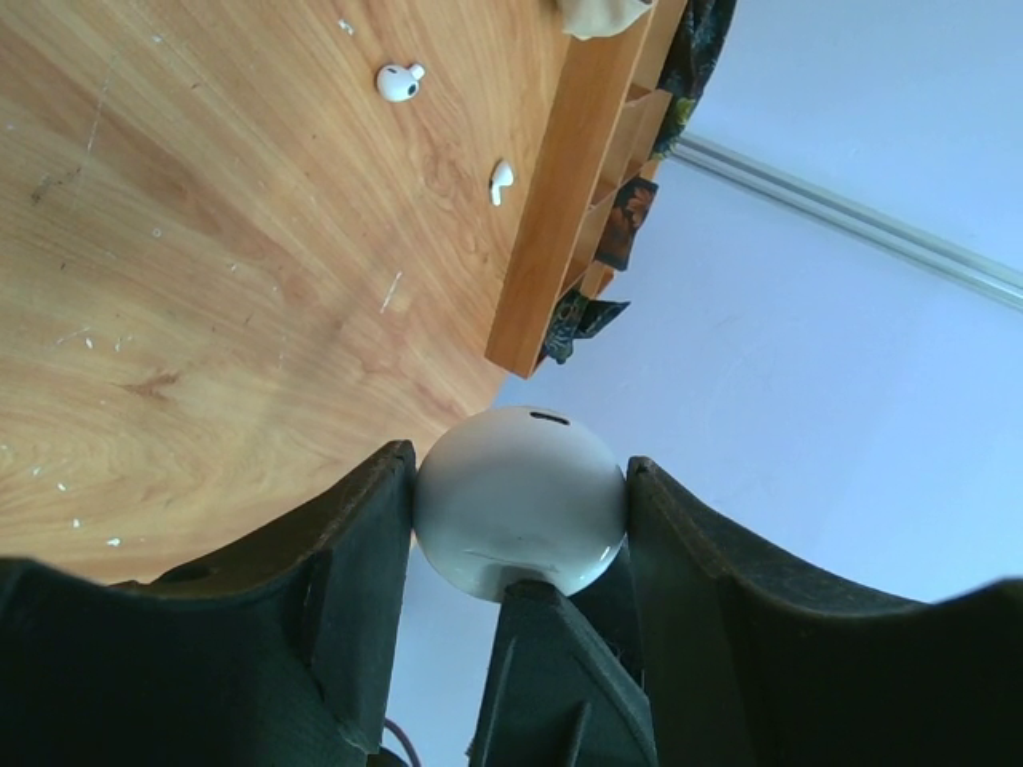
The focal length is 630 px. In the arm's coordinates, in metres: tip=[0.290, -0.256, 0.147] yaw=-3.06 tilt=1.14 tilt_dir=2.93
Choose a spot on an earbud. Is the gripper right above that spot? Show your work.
Earbud: at (395, 80)
Where the gripper would land: (81, 251)
Error right in the image ≈ 0.136 m
Error up in the image ≈ -0.037 m (measured in the arm's xy plane; from this camera angle, the point appears above the landing spot)
Image right, in the arm's axes = (cos(yaw), sin(yaw)) = (cos(-3.06), sin(-3.06)) = (-0.997, -0.082)
Image up, in the arm's axes = (-sin(yaw), cos(yaw)) = (0.082, -0.997)
Move = error right × image right + error up × image up = 0.136 × (-0.997, -0.082) + (-0.037) × (0.082, -0.997) = (-0.139, 0.026) m
New position = tip + move = (0.290, -0.256) + (-0.139, 0.026) = (0.151, -0.230) m
Length of the move = √((-0.139)² + 0.026²) = 0.141 m
Lined up (within 0.02 m)? 0.141 ≥ 0.02, so no
